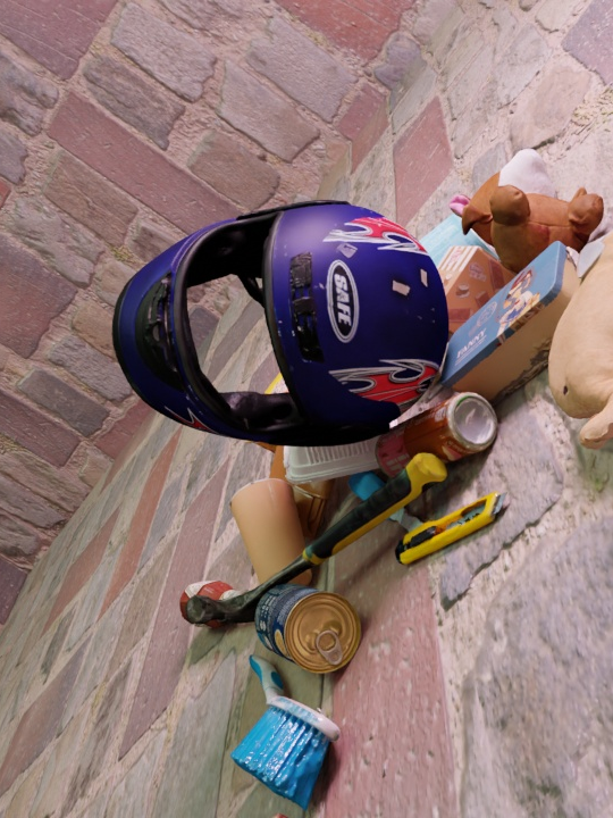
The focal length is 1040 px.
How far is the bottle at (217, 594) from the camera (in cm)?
133.4
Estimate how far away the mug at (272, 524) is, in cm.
120.9
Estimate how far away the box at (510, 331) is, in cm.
100.7
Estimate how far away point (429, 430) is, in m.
1.006
